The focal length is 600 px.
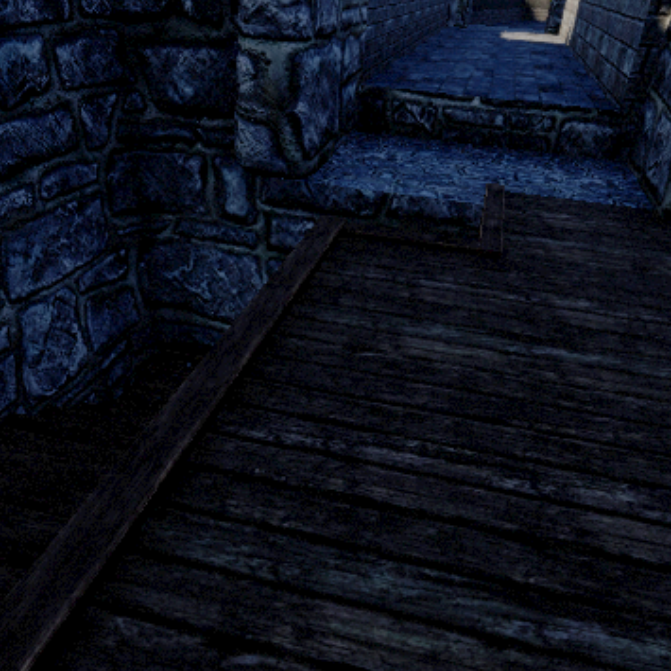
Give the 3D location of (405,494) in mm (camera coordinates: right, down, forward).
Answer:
(236, 536, 2008)

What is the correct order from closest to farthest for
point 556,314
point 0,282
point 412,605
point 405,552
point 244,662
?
point 244,662 → point 412,605 → point 405,552 → point 556,314 → point 0,282

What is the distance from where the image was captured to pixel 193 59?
15.8ft

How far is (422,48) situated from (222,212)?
658 centimetres

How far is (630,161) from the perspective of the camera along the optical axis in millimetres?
5960

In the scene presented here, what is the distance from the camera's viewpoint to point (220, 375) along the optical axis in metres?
2.44

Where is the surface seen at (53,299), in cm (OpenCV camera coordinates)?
(-215, -26, 467)

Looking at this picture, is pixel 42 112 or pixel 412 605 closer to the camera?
pixel 412 605

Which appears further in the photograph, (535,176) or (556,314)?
(535,176)

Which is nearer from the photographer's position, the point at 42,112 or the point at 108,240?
the point at 42,112

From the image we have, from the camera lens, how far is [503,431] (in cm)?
232

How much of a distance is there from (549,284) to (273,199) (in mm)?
2613

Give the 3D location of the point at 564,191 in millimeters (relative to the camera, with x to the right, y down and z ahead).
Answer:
(1961, -1219, 5187)

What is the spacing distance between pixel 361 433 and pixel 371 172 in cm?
359

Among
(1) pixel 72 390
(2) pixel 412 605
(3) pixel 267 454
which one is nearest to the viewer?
(2) pixel 412 605

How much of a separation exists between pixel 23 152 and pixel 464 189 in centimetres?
331

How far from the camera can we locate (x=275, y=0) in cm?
423

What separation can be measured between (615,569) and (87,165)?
4.60m

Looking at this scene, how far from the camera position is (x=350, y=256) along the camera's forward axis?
146 inches

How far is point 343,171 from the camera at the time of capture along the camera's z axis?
17.7 ft

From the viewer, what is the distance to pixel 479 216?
485 cm

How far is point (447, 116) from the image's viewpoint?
6352 millimetres

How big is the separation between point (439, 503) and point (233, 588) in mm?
717
